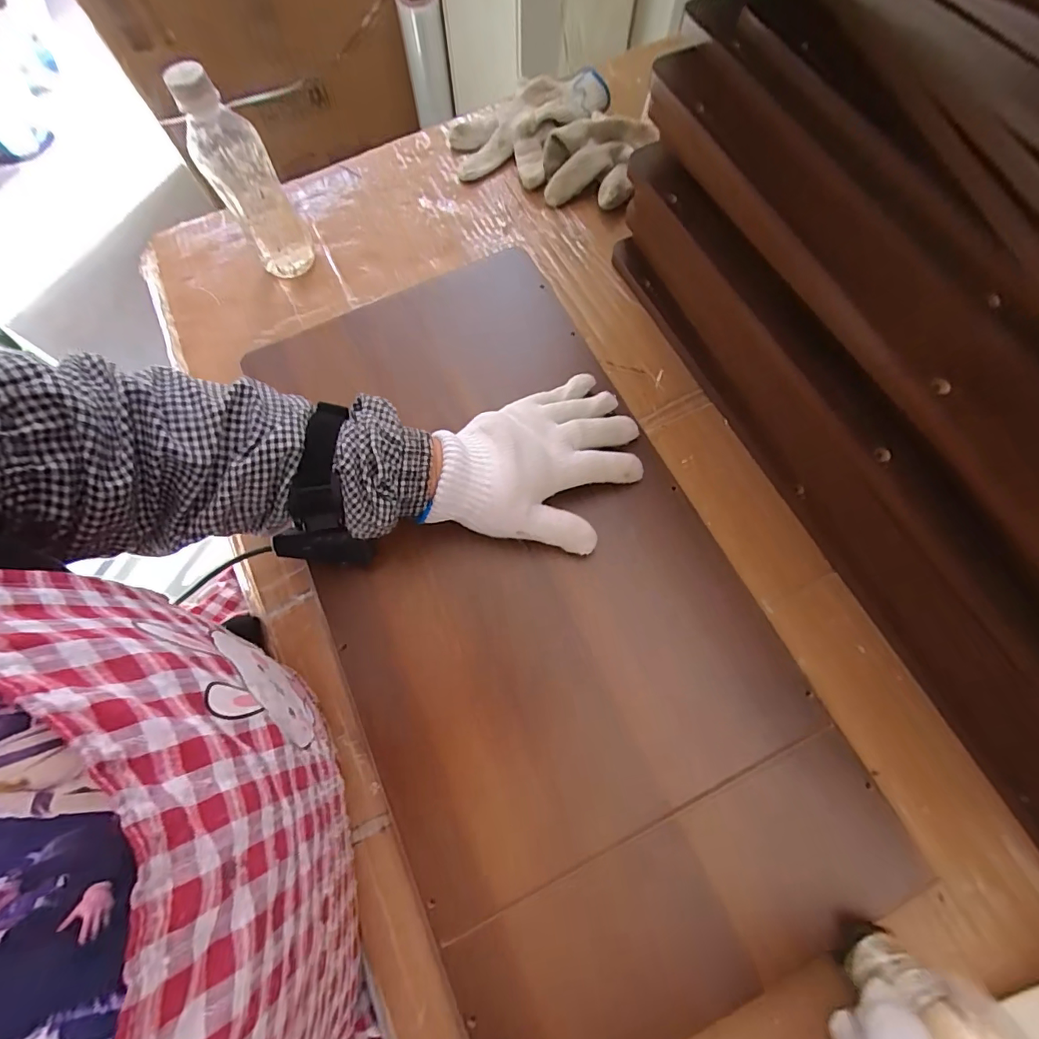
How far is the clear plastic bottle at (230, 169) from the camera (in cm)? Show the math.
Opposite edges: (170, 65), (309, 270)
Physical span ≈ 21.9 cm
Apparent span = √((309 - 170)² + (270 - 65)²) = 248 px
Focal length ≈ 480 px
Depth = focal length × physical span / apparent span = 480 × 21.9 / 248 = 42.4 cm
